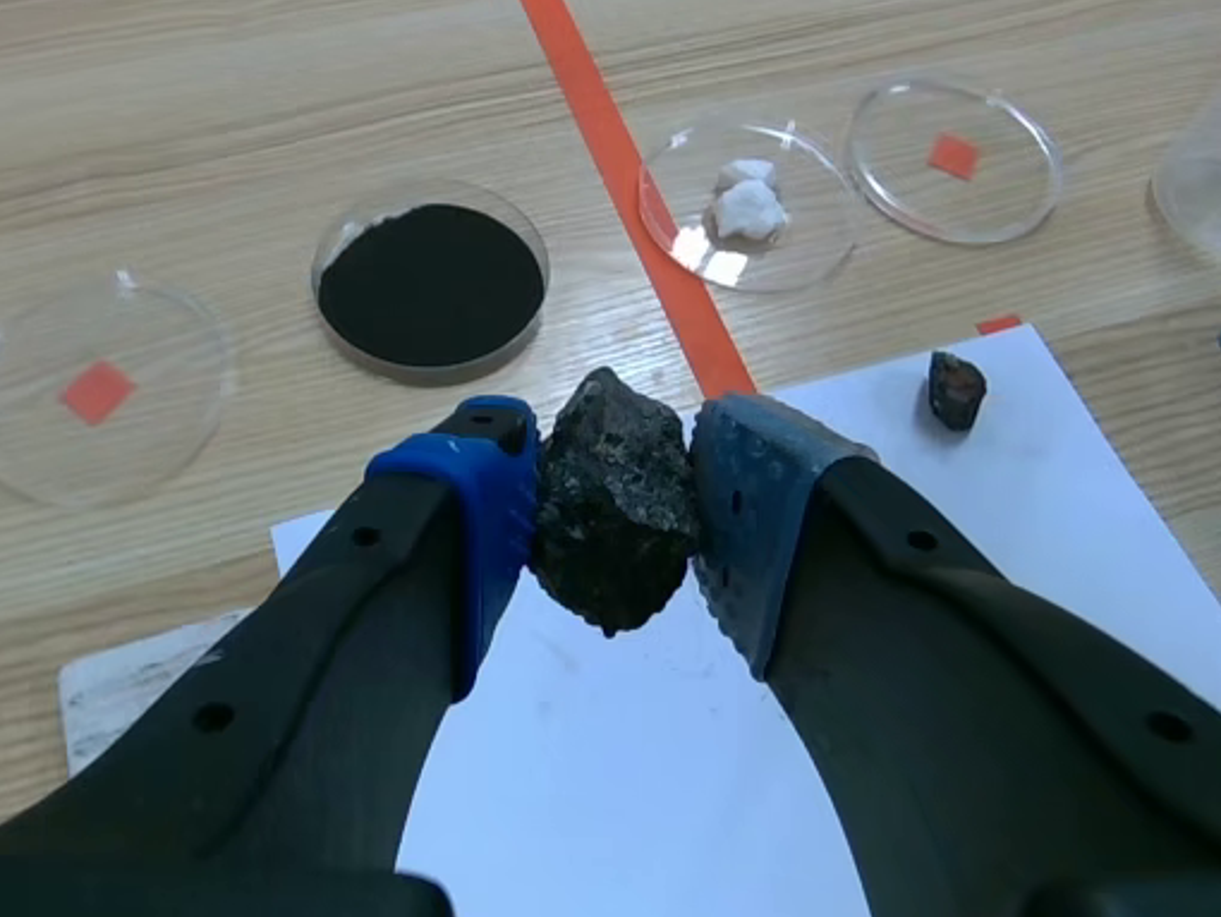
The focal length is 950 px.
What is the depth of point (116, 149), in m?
0.374
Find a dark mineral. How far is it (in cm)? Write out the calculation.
Position in the image: (614, 542)
Endpoints: (541, 459), (691, 555)
Apparent size = √((691 - 541)² + (555 - 459)²) = 178 px
True size ≈ 2.5 cm
Depth = focal length × true size / apparent size = 950 × 2.5 / 178 = 13.3 cm
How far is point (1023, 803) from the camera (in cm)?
7.9
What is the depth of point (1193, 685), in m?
0.295
